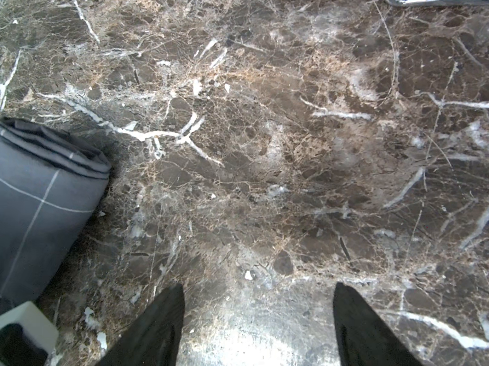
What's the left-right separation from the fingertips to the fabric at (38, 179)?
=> My estimate is 6.5 inches to the left.
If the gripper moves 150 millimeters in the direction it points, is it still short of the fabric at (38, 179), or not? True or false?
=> False.
